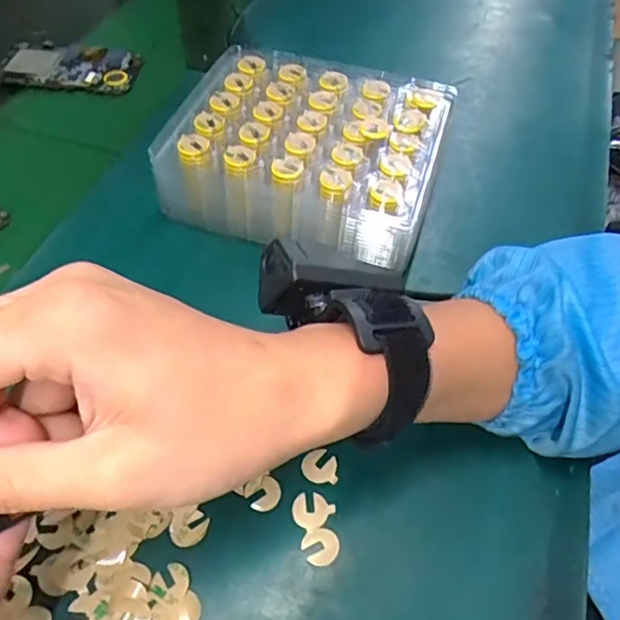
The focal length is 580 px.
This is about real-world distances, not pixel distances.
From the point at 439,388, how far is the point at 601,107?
1.271 ft

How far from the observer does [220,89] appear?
1.307 feet

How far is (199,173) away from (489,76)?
1.006 ft

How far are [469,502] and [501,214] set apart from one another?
22.1 centimetres

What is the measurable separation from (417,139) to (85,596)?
0.314 metres

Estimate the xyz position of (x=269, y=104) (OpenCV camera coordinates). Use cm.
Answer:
(-2.7, -13.8, 38.7)

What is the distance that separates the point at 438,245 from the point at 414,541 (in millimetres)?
196

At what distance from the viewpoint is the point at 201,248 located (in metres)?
0.389

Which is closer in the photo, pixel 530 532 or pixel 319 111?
pixel 530 532

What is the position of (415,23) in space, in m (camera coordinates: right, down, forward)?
(0.101, -0.273, 0.550)

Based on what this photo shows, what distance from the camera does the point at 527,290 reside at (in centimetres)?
26.3

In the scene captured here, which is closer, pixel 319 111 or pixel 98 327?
pixel 98 327

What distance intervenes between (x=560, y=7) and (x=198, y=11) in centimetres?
39.8

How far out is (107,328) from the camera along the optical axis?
0.176 meters

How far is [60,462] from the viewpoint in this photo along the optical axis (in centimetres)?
18.1

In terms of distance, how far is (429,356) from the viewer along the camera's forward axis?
0.236 m

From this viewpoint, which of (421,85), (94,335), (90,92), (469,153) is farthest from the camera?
(90,92)

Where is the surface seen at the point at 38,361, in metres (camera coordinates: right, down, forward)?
(-0.081, 0.015, 0.172)

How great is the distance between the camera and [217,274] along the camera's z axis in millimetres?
388

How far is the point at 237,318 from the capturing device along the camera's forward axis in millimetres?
383

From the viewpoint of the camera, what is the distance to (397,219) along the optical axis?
1.108 feet

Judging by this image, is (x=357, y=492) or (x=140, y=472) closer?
(x=140, y=472)

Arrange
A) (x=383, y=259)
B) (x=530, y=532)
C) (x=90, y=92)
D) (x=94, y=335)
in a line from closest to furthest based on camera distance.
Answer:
(x=94, y=335) → (x=530, y=532) → (x=383, y=259) → (x=90, y=92)
